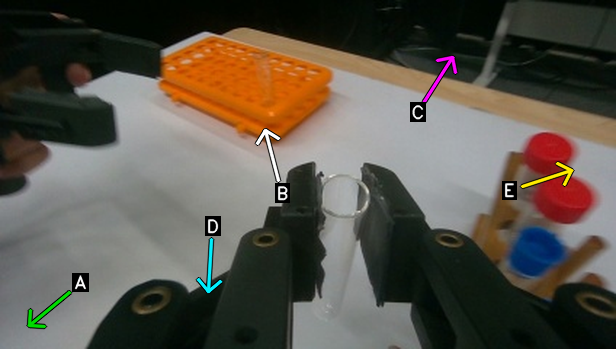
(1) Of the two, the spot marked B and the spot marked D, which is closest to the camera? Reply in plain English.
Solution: the spot marked D
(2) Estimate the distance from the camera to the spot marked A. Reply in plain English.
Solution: Its depth is about 9.5 in.
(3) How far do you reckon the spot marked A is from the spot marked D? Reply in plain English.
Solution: Roughly 10.8 in in a straight line.
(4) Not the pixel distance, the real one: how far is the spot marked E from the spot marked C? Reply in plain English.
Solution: ~69.1 in
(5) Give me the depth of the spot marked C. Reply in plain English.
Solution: Close to 72.1 in.
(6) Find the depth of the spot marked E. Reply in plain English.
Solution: 12.5 in from the camera.
